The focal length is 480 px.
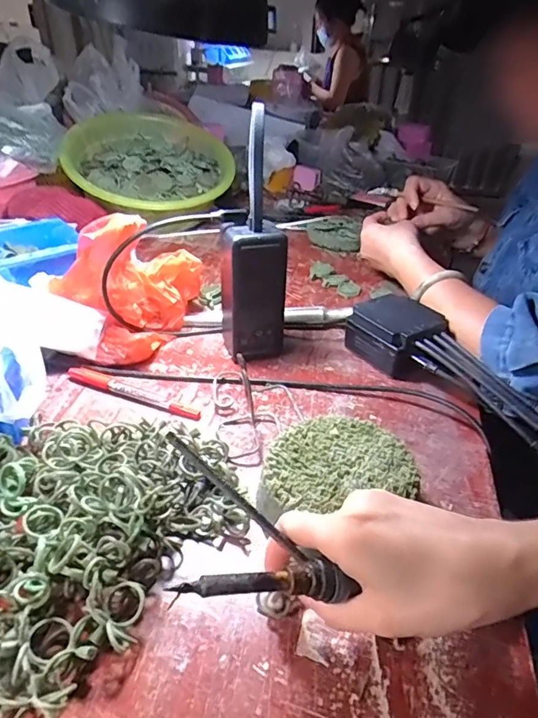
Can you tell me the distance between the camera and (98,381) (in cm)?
44.5

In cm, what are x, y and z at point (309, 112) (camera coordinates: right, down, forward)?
(9.9, -59.5, 116.3)

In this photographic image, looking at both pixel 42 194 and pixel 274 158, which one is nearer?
pixel 42 194

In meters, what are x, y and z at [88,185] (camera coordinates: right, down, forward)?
(-0.268, -0.257, 0.717)

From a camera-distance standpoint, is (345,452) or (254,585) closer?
(254,585)

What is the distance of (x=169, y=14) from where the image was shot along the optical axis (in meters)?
0.293

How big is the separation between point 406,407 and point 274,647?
246 mm

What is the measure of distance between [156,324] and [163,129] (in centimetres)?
48.7

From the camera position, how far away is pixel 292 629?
0.264 m

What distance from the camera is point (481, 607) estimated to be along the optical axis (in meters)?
0.204

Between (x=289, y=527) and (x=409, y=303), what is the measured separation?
0.336 m

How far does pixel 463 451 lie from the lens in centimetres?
38.9

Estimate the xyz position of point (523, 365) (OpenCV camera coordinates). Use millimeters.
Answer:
(223, 6, 415)

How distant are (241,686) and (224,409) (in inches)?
8.80

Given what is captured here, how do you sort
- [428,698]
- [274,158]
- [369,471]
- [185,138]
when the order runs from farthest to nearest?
[274,158] > [185,138] > [369,471] > [428,698]

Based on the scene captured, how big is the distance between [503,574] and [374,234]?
485mm

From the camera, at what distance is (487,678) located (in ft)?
0.803

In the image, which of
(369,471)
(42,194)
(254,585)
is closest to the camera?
(254,585)

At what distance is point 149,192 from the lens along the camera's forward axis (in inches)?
29.05

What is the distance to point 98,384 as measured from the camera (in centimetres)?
44.5

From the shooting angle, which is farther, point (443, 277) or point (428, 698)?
point (443, 277)

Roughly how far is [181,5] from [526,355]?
1.201 feet

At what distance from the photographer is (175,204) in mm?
718
